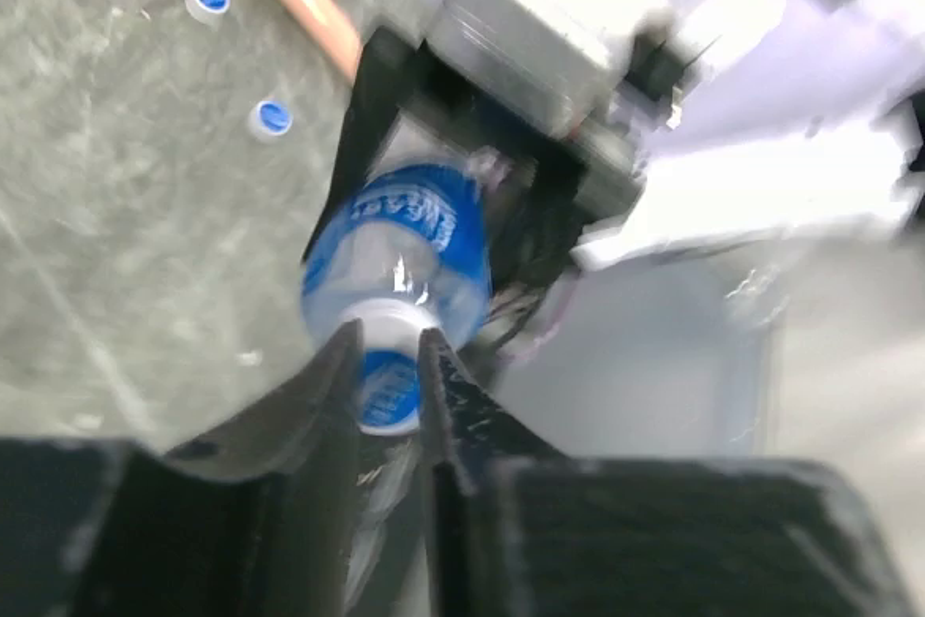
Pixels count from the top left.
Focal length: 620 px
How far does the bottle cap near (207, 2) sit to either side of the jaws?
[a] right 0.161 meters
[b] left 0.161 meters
b
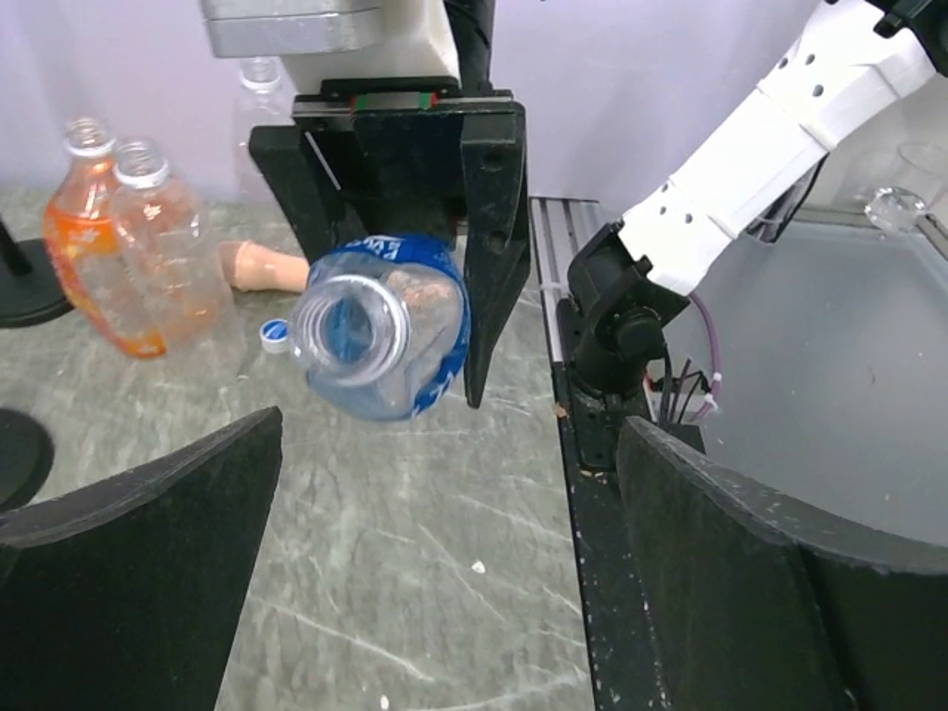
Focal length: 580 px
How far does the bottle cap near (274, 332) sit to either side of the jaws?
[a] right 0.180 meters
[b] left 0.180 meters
b
